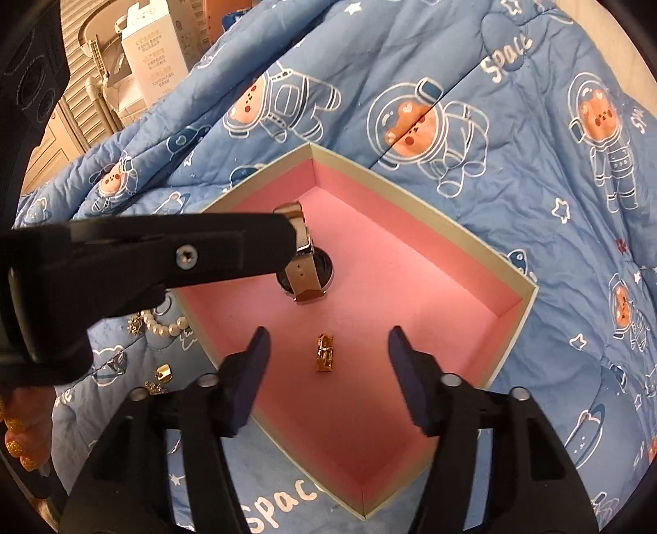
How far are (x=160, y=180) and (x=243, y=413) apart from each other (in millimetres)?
308

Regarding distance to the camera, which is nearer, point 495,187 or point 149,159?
point 495,187

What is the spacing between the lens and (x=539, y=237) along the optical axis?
0.16 m

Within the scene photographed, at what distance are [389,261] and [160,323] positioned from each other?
0.19 m

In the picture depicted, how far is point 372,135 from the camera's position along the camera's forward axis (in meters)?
0.19

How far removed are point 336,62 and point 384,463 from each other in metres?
0.27

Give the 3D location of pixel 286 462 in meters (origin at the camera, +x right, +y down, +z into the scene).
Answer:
(-0.025, 0.118, 0.116)

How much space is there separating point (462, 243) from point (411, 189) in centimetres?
7.7

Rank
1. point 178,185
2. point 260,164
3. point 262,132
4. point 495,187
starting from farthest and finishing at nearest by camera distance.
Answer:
1. point 178,185
2. point 260,164
3. point 262,132
4. point 495,187

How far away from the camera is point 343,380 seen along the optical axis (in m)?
0.14

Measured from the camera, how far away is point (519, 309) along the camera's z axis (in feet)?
0.37

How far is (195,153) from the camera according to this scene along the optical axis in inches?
9.02

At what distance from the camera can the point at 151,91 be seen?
0.33m

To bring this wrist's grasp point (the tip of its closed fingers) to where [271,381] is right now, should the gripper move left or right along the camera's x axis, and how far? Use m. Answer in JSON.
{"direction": "left", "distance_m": 0.037}

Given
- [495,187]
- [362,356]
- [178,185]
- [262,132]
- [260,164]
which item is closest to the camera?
[362,356]

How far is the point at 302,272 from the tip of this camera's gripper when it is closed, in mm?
37

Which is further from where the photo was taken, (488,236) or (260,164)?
(260,164)

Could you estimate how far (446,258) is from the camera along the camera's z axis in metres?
0.16

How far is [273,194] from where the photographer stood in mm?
202

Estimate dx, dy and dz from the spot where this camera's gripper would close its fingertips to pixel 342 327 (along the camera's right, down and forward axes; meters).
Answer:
(0.008, 0.004, 0.031)

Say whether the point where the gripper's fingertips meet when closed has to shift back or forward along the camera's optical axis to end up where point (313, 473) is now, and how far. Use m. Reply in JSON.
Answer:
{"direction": "back", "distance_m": 0.051}

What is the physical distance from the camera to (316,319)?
0.17 metres

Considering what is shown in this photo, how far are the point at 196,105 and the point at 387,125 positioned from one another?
0.20 metres

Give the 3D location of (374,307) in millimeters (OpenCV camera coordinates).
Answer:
(31, 29, 165)

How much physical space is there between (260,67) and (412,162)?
202 mm

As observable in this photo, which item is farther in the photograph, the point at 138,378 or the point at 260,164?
the point at 260,164

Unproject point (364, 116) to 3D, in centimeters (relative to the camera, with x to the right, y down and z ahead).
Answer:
(3.0, -12.1, 17.9)
